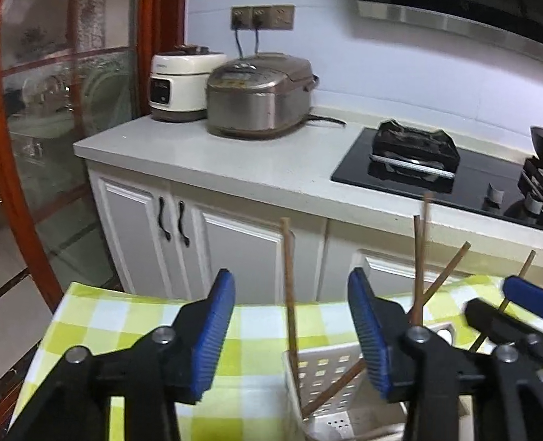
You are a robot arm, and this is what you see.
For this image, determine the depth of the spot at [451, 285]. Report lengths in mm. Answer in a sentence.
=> Relative to the camera, the spot at [451, 285] sits at a depth of 472 mm.
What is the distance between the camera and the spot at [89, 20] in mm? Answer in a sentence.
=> Along the camera's viewing axis, the spot at [89, 20] is 800 mm out.
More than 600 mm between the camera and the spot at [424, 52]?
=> yep
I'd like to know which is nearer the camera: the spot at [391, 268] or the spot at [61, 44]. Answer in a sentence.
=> Of the spot at [391, 268] and the spot at [61, 44], the camera is closer to the spot at [391, 268].
